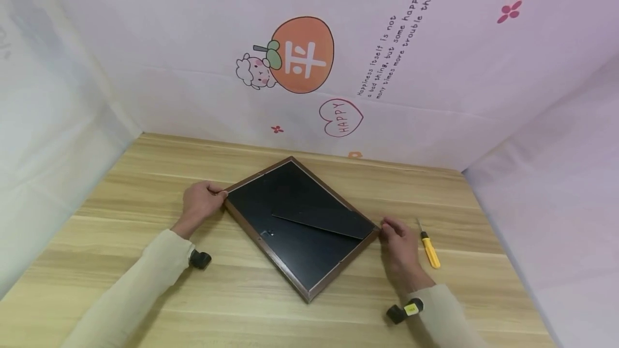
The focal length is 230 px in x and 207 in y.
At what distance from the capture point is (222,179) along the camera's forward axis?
0.568 m

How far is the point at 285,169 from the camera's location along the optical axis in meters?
0.623

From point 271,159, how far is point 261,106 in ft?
0.534

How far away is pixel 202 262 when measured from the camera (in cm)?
44.1

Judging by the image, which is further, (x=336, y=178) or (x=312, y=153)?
(x=312, y=153)

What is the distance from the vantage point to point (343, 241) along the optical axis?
1.686 ft

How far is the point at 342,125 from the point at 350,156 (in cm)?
14.9

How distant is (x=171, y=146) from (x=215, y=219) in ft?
0.980

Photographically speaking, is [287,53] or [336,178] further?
[336,178]

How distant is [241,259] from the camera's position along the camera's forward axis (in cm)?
46.7

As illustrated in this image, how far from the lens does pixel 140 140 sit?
0.655 meters

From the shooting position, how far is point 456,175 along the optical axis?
2.415 feet

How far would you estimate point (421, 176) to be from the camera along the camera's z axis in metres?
0.698

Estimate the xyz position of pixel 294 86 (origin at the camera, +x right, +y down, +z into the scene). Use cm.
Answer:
(-2.1, -21.1, 49.9)

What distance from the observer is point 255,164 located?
24.60 inches

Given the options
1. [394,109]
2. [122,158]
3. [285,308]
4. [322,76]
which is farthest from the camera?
[122,158]

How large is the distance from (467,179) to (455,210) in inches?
7.48

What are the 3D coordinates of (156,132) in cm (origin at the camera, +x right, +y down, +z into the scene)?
(-43.1, -13.4, 67.5)

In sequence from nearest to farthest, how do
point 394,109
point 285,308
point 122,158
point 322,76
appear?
point 285,308
point 322,76
point 394,109
point 122,158

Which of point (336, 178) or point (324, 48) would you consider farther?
point (336, 178)

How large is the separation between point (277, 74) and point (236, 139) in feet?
0.888

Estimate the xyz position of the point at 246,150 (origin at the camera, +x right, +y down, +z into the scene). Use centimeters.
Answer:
(-16.8, -7.5, 67.3)

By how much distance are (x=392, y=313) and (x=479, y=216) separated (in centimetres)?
41.9
